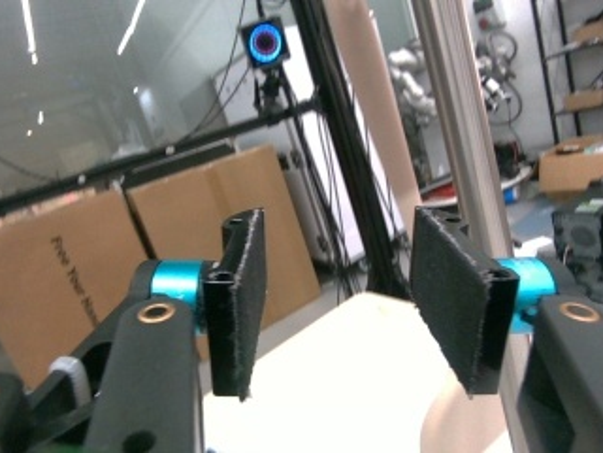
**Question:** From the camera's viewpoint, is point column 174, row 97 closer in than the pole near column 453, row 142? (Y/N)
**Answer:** N

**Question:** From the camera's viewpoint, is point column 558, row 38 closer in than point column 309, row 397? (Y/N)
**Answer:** N

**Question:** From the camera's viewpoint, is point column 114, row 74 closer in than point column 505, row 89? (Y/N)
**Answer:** Y

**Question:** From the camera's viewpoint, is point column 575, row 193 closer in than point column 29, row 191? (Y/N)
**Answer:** N

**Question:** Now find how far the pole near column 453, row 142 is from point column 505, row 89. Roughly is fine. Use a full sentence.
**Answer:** A string stretched from point column 505, row 89 to the pole near column 453, row 142 would measure 11 feet.

